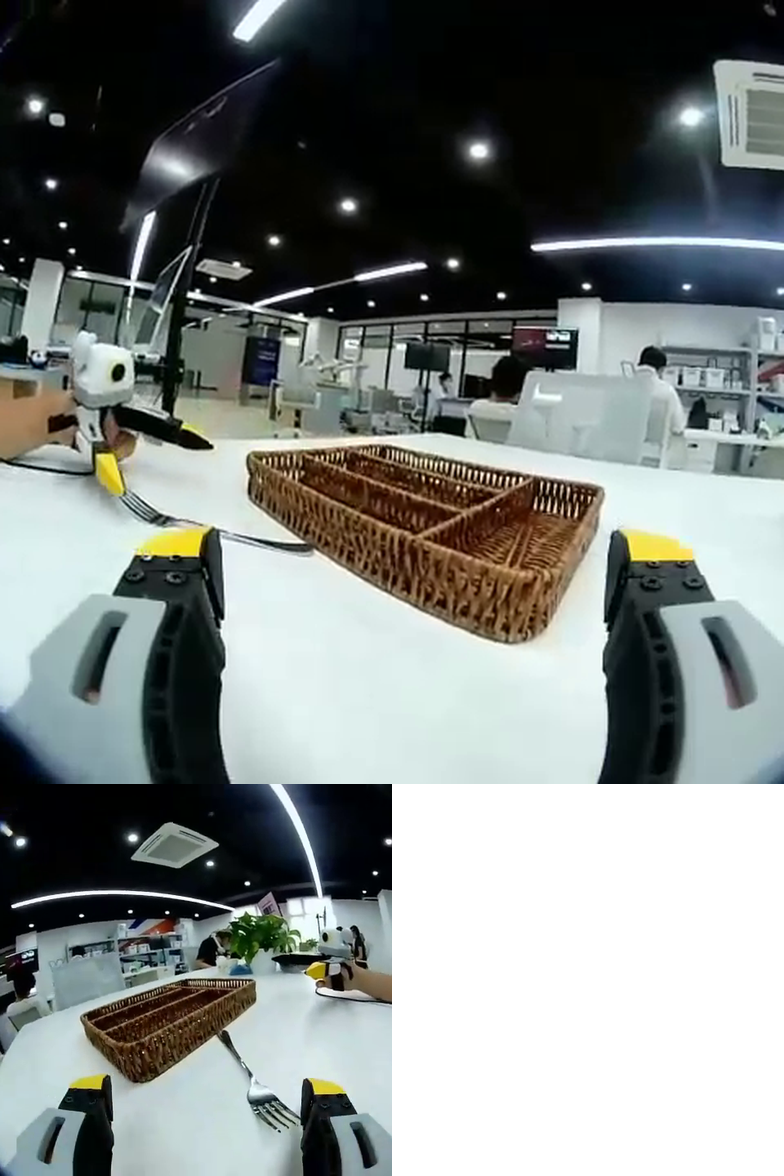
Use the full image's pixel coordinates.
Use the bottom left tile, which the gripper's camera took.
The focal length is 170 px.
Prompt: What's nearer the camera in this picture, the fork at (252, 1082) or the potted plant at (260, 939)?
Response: The fork

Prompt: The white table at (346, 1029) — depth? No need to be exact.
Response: 19 cm

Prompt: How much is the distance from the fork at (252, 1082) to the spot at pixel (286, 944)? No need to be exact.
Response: 75 cm

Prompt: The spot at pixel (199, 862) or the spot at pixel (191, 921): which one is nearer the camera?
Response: The spot at pixel (199, 862)

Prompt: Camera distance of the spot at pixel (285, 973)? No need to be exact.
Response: 77 cm

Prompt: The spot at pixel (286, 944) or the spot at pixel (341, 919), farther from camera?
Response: The spot at pixel (341, 919)

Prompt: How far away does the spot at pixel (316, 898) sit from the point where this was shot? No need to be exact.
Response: 340 cm

